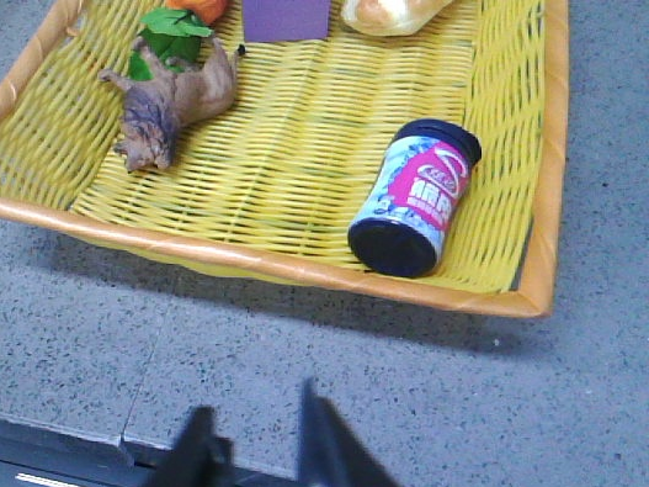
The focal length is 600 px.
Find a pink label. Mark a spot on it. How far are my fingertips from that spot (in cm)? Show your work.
Where the fingertips would meet: at (267, 448), depth ≈ 11.7 cm
Pink label: at (431, 181), depth ≈ 31.0 cm
Forward = object depth − fingertip depth = 31.0 − 11.7 = 19.3 cm
Right of the fingertips ≈ 8.9 cm
Down from the fingertips ≈ -8.3 cm
Straight-line distance = √(forward² + right² + down²) = √(19.3² + 8.9² + (-8.3)²) = 22.8 cm
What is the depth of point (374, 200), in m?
0.310
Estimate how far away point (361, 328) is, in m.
0.325
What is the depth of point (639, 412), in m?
0.298
